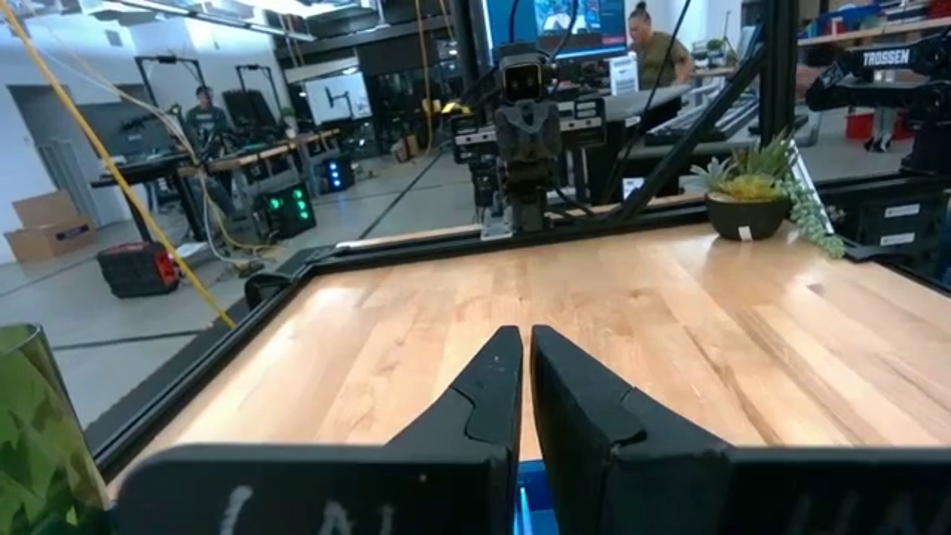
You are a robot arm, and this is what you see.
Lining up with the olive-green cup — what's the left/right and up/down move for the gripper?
Left 229 mm and down 138 mm.
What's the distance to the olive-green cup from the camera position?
~245 mm.
